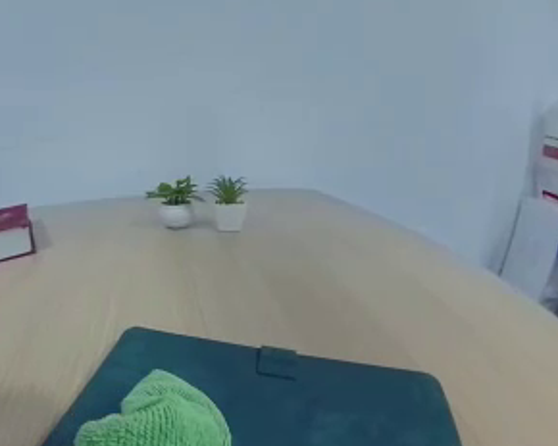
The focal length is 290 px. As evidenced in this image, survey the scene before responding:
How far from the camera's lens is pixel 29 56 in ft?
2.258

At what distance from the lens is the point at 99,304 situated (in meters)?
0.232

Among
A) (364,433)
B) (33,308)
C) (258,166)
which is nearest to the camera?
(364,433)

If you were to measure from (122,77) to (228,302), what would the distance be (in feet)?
2.802

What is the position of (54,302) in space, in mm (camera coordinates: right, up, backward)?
(-219, -71, -224)

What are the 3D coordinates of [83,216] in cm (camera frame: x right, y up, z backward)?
(-44.2, 3.9, -58.9)

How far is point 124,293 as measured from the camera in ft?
0.859

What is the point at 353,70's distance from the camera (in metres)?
1.041

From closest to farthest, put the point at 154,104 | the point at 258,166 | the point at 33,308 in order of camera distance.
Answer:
the point at 33,308, the point at 154,104, the point at 258,166

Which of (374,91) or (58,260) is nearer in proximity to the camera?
(58,260)

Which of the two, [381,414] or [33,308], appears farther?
[33,308]

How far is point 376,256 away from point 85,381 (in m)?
0.406

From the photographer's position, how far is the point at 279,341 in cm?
22.1

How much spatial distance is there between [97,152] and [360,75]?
90.0cm

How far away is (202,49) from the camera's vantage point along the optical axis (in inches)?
34.32

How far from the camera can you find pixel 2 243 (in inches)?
12.21

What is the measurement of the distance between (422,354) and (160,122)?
89.2 cm

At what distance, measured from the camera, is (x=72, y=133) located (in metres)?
0.779

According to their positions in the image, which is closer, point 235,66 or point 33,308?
point 33,308

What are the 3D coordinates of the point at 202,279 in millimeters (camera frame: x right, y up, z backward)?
(-80, -60, -311)

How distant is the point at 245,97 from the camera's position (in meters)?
0.941

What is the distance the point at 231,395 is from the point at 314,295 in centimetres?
17.9

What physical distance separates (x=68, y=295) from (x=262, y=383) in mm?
230
